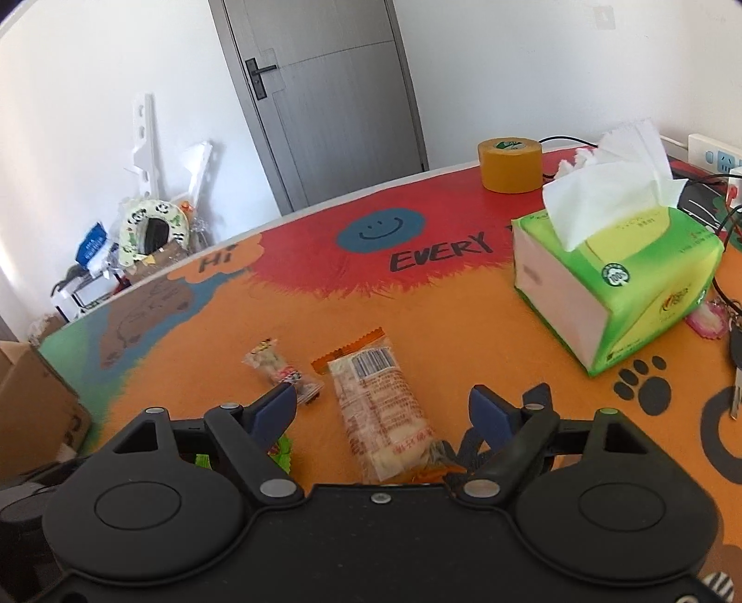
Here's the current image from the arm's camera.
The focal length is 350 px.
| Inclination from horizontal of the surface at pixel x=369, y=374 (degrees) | 1 deg |
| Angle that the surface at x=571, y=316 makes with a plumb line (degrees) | 1 deg |
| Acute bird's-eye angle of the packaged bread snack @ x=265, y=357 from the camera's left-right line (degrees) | 41 deg |
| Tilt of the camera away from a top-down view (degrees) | 52 deg |
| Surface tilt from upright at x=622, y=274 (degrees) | 79 deg |
